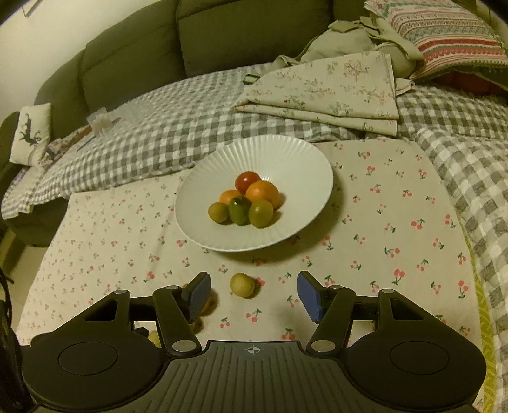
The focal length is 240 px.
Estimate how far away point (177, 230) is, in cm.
33.7
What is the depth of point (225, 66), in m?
0.71
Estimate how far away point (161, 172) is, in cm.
43.3
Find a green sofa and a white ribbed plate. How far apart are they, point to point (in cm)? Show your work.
Green sofa: pixel (133, 57), depth ≈ 72.4 cm
White ribbed plate: pixel (285, 158), depth ≈ 33.9 cm
Offset across the image ≈ 81.2 cm
Depth offset = 72.4 − 33.9 = 38.5 cm
Straight-line distance = √(offset across the image² + depth offset²) = √(81.2² + 38.5²) = 89.9 cm
